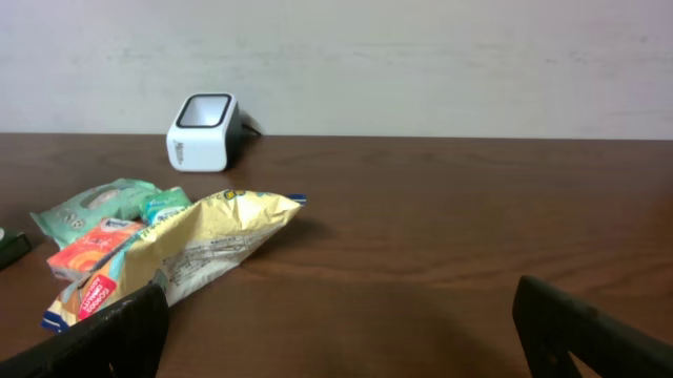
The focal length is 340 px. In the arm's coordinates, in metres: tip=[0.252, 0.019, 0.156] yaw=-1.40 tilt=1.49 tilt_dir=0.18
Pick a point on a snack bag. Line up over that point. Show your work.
Snack bag: at (74, 261)
Spot straight below the gripper: below the image
Gap right in the image ≈ -0.248 m
Gap up in the image ≈ 0.173 m
Image right, in the arm's axes = (cos(yaw), sin(yaw)) = (cos(-1.40), sin(-1.40)) = (0.170, -0.985)
Image up, in the arm's axes = (-sin(yaw), cos(yaw)) = (0.985, 0.170)
Move = gap right × image right + gap up × image up = -0.248 × (0.170, -0.985) + 0.173 × (0.985, 0.170) = (0.128, 0.274) m
Target = tip + move = (0.252, 0.019) + (0.128, 0.274) = (0.380, 0.293) m
Length of the move = √(0.128² + 0.274²) = 0.302 m
Already lined up (within 0.02 m)? 0.302 ≥ 0.02, so no
